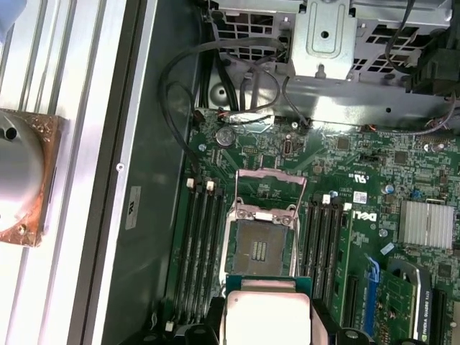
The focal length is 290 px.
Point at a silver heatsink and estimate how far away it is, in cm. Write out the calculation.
Pixel: (427, 223)
Opposite edges: (424, 245), (429, 204)
Apparent span = sqrt((429 - 424)^2 + (245 - 204)^2) = 41 px
True span ≈ 4.0 cm
Depth = focal length * true span / apparent span = 290 * 4.0 / 41 = 28.3 cm
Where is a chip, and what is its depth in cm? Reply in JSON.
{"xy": [399, 156], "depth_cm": 29.1}
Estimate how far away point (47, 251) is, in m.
0.337
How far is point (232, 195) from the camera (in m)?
0.301
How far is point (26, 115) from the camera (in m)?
0.344
